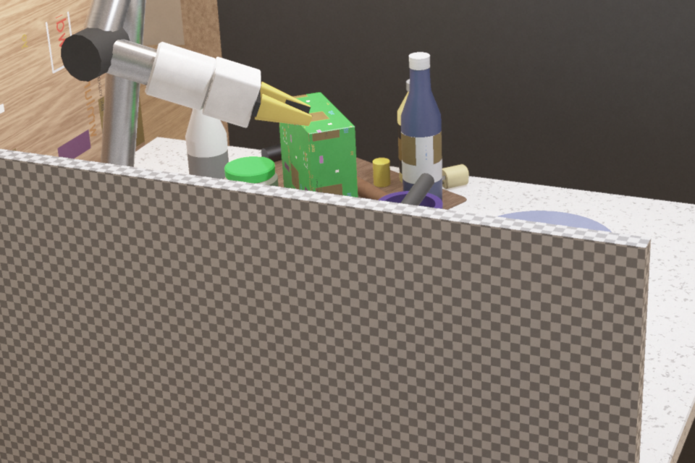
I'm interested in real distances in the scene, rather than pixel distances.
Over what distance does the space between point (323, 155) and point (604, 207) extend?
48.3 centimetres

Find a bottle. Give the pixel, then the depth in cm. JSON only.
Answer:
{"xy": [420, 128], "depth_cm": 205.7}

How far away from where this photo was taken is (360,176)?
7.341ft

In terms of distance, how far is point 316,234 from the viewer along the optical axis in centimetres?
128.3

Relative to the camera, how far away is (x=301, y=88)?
259.4 cm

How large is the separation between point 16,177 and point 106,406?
10.40 inches

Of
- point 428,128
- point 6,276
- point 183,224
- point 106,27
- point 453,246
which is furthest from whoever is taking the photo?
point 428,128

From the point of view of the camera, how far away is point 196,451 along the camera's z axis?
4.779 ft

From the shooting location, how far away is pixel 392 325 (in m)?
1.290

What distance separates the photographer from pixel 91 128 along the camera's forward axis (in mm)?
2313

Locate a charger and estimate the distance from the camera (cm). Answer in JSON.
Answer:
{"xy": [455, 176], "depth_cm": 216.2}

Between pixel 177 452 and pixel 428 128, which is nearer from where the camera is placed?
pixel 177 452

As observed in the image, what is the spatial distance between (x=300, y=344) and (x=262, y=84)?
1.691 ft

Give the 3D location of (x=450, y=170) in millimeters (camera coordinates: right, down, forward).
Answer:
(159, -94, 2164)

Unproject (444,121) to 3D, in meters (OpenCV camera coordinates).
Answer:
(0.172, -0.197, 2.500)

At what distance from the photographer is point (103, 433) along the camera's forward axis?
1503 millimetres

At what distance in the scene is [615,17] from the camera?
7.527 feet

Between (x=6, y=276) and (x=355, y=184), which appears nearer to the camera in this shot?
(x=6, y=276)

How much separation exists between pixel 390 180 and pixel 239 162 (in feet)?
1.089
